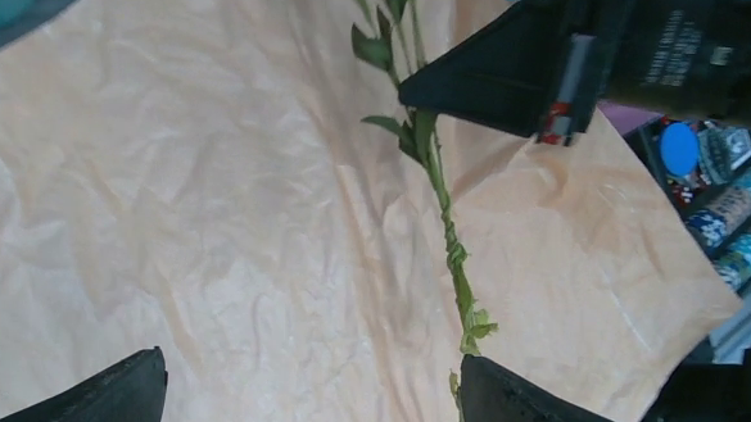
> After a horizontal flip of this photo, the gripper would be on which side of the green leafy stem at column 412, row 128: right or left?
right
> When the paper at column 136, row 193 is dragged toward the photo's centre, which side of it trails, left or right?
left
